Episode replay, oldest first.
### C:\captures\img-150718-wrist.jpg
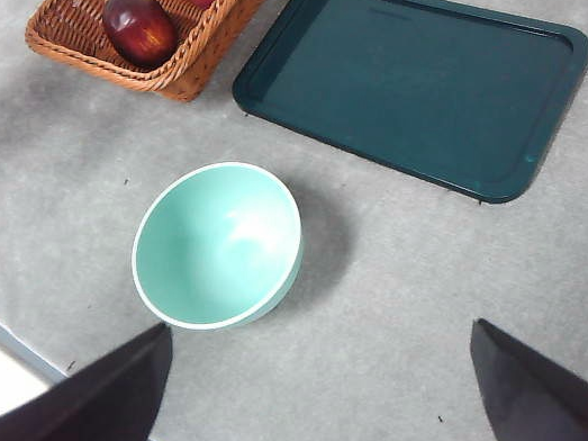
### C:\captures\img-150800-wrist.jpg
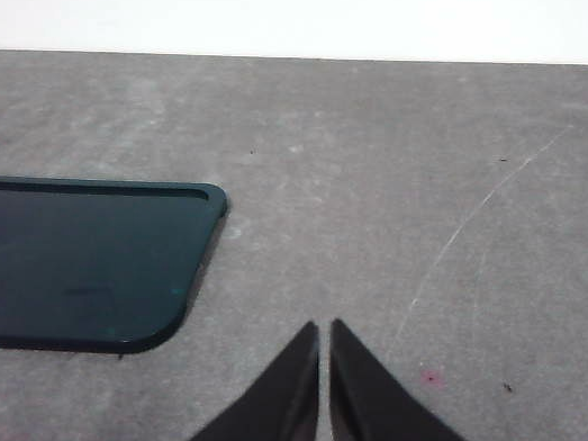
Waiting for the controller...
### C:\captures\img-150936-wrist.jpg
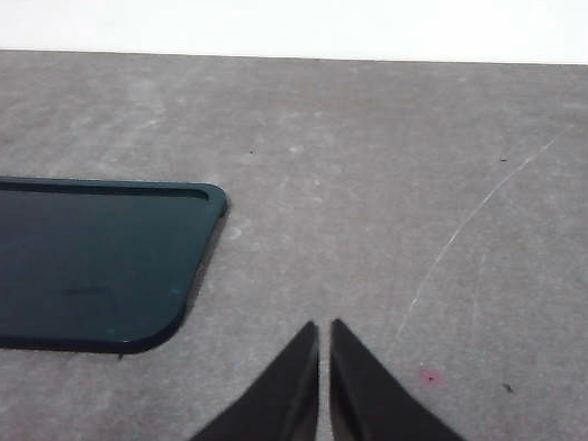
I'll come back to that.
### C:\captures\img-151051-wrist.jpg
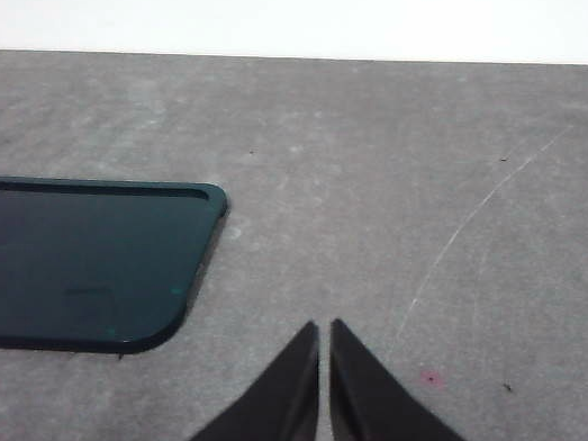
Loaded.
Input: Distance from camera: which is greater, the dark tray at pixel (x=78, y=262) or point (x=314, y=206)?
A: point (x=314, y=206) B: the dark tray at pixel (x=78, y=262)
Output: A
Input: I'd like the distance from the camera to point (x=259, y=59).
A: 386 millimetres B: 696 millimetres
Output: B
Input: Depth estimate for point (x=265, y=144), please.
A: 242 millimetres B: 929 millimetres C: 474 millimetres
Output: C
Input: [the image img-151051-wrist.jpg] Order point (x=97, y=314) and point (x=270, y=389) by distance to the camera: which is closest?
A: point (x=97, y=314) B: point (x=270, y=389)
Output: B
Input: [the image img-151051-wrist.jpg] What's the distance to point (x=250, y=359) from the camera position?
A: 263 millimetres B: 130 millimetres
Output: A
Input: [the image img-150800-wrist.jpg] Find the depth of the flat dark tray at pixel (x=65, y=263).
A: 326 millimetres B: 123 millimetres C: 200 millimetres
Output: A
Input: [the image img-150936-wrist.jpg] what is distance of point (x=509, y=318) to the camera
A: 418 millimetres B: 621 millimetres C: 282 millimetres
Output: C
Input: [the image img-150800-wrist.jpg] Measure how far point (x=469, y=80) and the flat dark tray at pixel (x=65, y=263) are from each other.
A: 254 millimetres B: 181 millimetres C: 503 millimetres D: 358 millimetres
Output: C
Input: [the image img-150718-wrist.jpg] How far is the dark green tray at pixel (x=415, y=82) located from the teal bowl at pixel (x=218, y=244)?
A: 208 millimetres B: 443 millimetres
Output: A
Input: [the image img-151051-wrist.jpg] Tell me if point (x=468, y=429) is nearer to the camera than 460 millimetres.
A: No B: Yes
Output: B
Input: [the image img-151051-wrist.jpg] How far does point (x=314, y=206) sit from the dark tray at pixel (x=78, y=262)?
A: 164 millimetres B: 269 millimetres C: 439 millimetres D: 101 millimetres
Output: A
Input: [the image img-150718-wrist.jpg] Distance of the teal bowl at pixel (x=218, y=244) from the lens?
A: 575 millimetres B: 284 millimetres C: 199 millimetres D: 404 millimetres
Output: D
